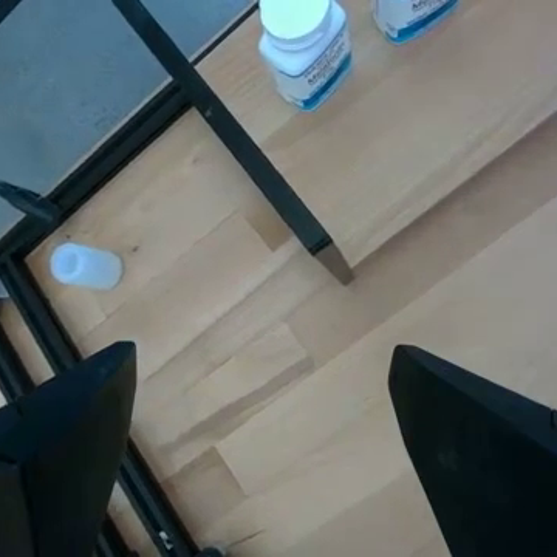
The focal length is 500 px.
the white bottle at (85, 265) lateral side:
Left.
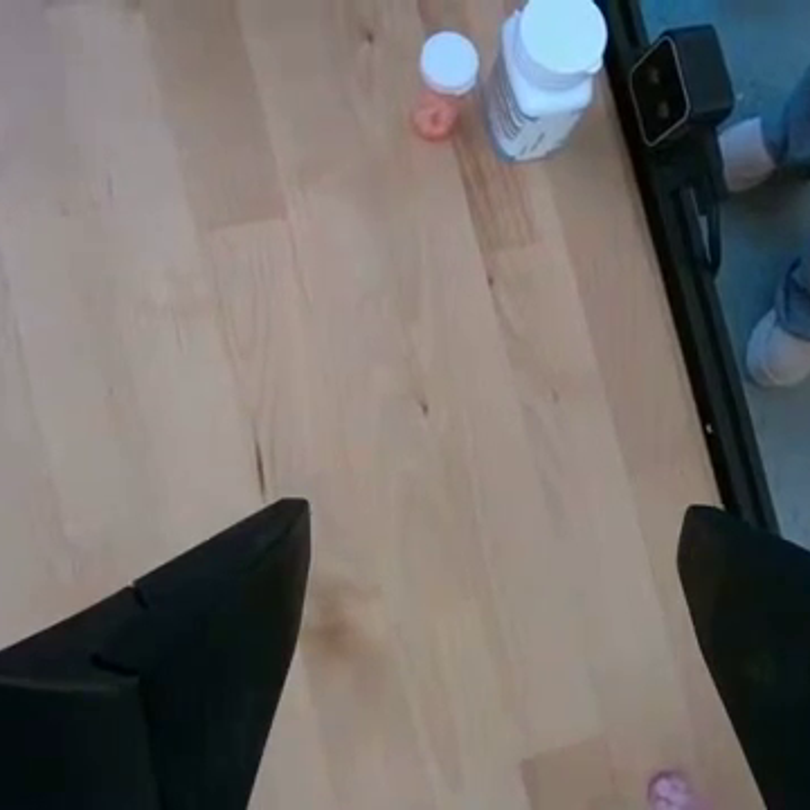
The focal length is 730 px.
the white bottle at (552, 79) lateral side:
Right.
